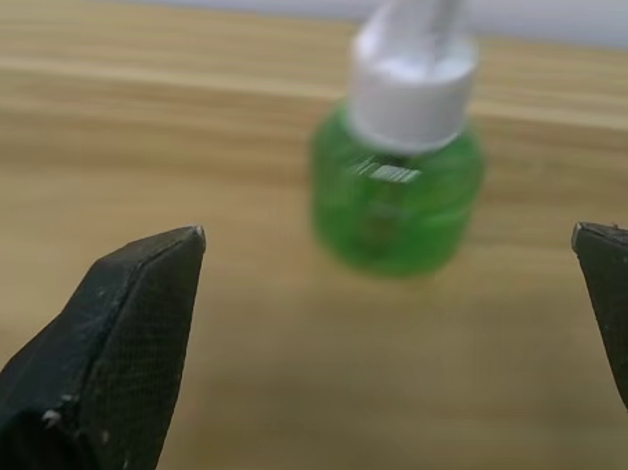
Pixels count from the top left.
Of point (x=352, y=164) and point (x=581, y=131), the more remote from the camera is point (x=581, y=131).
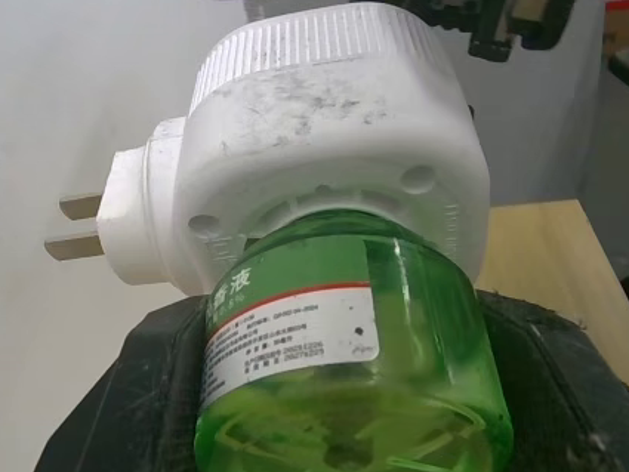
Of point (x=327, y=228) and point (x=48, y=111), the more remote from the camera is point (x=48, y=111).
